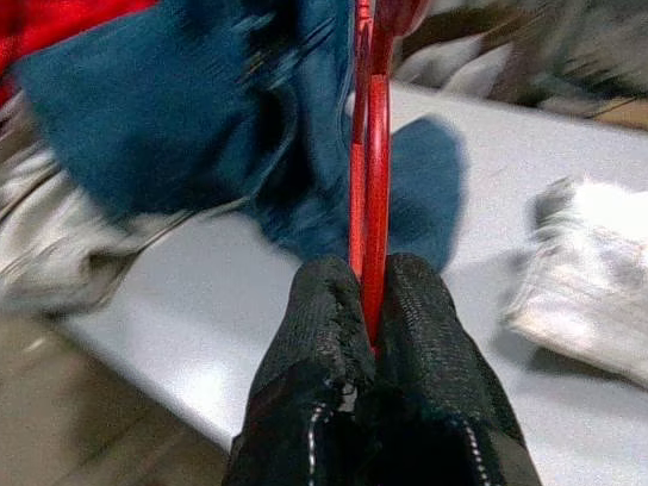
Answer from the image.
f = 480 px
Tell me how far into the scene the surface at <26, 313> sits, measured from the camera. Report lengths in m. ~0.295 m
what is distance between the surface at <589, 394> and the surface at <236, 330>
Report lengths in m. ~0.210 m
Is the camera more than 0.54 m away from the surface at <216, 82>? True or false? false
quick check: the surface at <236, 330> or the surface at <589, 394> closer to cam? the surface at <589, 394>
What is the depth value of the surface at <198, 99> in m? ~0.352 m
